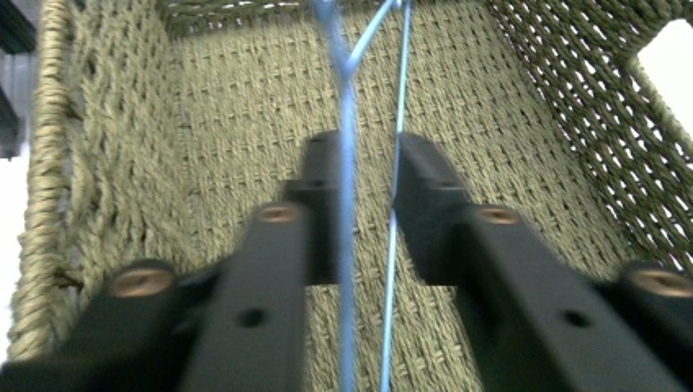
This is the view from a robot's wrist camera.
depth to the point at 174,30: 10.0 in
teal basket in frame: No
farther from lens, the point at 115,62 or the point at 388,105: The point at 388,105
